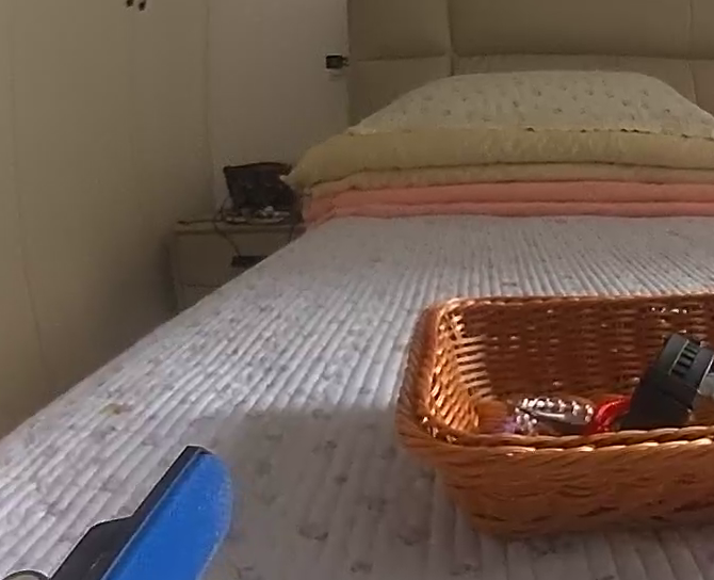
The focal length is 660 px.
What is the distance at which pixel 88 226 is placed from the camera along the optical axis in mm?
1456

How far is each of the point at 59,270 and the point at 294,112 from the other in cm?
93.3

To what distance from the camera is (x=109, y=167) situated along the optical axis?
60.18 inches

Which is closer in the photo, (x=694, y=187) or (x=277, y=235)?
(x=694, y=187)

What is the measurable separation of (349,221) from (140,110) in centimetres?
82.8

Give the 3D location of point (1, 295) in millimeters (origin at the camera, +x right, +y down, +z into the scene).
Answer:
(-716, 17, 1173)

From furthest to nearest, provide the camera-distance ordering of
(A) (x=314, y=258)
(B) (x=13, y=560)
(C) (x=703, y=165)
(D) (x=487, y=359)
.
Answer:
(C) (x=703, y=165), (A) (x=314, y=258), (D) (x=487, y=359), (B) (x=13, y=560)

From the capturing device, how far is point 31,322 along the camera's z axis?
126.1cm

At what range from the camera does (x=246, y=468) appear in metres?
0.336

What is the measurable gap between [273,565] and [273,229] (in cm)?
150.5

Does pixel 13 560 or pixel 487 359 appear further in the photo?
pixel 487 359

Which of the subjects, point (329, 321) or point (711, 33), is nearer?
point (329, 321)

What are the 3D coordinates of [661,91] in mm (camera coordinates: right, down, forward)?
(602, -406, 1179)

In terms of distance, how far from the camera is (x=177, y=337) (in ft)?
1.853

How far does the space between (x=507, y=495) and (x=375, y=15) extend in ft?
5.600

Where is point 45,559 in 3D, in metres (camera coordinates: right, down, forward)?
(-0.146, 0.119, 0.256)

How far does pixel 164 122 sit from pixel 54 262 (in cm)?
60.3

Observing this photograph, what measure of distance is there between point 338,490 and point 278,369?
6.94 inches

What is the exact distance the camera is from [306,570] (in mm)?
250

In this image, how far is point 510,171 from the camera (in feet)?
3.798

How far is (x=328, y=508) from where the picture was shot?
0.971 ft

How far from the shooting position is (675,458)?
0.206 meters

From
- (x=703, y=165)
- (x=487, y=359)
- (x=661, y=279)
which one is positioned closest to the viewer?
(x=487, y=359)
